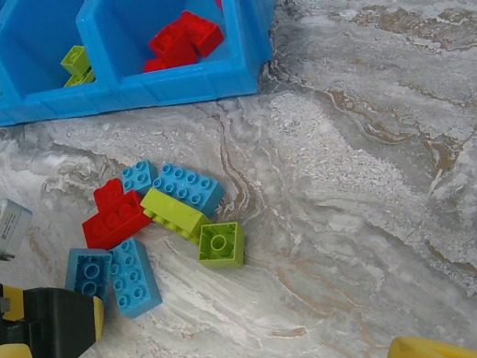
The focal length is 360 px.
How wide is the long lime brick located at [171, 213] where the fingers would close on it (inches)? That'd be about 1.0 in.
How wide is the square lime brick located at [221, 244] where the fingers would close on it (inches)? That'd be about 1.5 in.
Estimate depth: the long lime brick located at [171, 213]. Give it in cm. Close to 30.5 cm.
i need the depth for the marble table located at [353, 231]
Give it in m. The depth is 0.269 m.
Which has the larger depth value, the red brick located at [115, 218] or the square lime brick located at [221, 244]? The red brick sits farther back.
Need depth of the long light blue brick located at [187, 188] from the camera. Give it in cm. Close to 32.5 cm.
